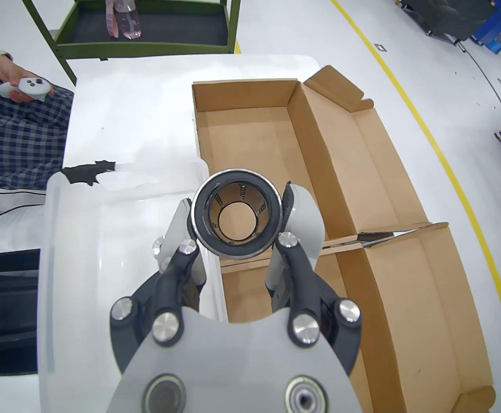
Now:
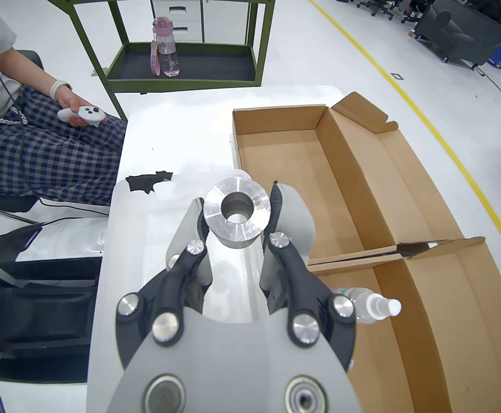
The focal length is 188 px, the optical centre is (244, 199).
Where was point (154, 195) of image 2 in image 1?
[100, 187]
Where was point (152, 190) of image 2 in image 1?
[95, 181]
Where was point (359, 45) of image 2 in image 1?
[344, 11]
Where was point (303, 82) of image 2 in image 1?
[283, 49]
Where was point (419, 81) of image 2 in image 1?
[402, 54]
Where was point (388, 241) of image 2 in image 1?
[350, 230]
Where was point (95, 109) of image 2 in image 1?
[38, 81]
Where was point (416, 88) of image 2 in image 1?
[399, 62]
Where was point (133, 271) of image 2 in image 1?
[86, 268]
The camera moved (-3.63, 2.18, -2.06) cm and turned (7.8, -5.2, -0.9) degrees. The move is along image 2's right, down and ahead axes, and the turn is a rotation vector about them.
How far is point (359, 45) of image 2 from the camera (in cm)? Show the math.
In image 1: (344, 11)
Lens distortion: too large to triangulate
Estimated depth ≈ 205.2 cm
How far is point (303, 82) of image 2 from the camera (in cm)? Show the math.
In image 1: (283, 49)
Lens distortion: too large to triangulate
Estimated depth ≈ 156.8 cm
